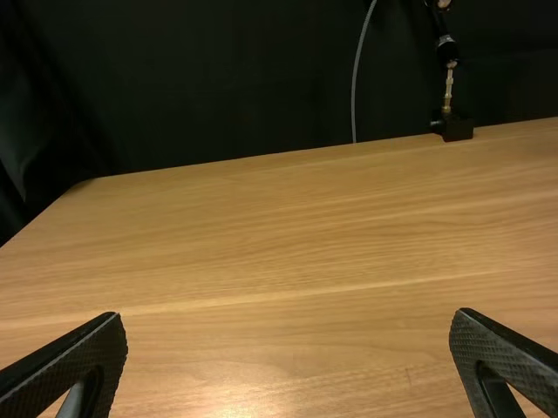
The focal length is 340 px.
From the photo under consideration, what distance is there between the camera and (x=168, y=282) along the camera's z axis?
0.35 metres

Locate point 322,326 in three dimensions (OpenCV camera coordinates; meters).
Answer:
(0.032, 0.097, 0.275)

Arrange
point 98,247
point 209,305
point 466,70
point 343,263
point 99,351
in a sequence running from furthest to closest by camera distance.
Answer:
point 466,70 → point 98,247 → point 343,263 → point 209,305 → point 99,351

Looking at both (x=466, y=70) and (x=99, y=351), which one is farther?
(x=466, y=70)

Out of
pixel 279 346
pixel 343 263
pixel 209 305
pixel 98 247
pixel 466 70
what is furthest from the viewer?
pixel 466 70

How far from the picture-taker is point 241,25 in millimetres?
588

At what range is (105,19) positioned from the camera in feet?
1.89

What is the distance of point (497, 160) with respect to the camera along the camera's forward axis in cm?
47.8

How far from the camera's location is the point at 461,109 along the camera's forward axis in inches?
25.34

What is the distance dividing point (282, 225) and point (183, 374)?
0.20 metres

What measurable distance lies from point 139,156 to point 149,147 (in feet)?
0.10

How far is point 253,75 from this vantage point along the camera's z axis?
62.8 centimetres

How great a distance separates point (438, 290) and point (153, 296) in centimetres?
26.5

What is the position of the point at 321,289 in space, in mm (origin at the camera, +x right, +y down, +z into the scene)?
(36, 75, 311)

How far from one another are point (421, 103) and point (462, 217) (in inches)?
13.98

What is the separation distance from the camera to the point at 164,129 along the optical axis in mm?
671

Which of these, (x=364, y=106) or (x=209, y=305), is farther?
(x=364, y=106)

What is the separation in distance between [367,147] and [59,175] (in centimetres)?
54.7

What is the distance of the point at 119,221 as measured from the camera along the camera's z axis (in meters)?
0.48

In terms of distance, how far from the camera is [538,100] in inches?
25.18

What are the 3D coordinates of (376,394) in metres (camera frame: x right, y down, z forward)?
(0.062, 0.123, 0.222)

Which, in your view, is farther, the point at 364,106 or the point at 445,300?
the point at 364,106

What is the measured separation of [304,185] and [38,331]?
1.142 feet
